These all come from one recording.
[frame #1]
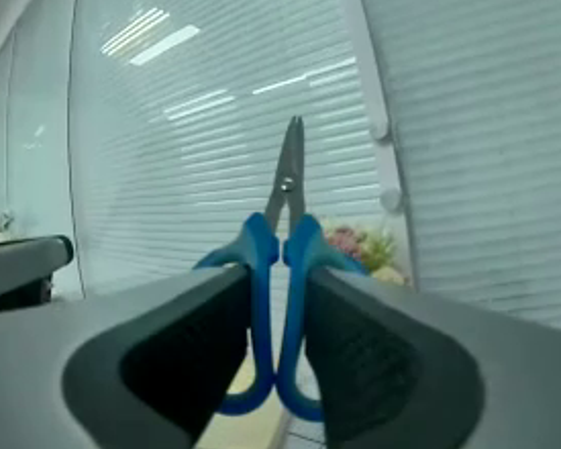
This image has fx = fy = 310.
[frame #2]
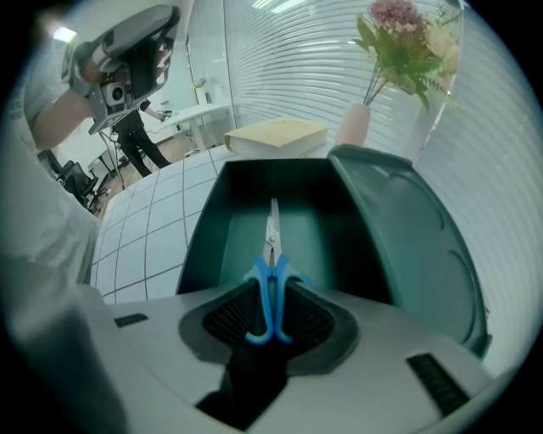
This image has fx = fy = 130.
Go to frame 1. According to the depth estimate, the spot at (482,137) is 393 mm from the camera.
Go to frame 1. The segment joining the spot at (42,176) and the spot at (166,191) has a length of 843 mm.
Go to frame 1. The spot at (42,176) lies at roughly 1131 mm from the camera.
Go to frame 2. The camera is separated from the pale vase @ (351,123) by 169 mm.
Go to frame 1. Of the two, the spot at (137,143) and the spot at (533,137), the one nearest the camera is the spot at (533,137).
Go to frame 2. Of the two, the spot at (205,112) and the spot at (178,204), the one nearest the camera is the spot at (178,204).
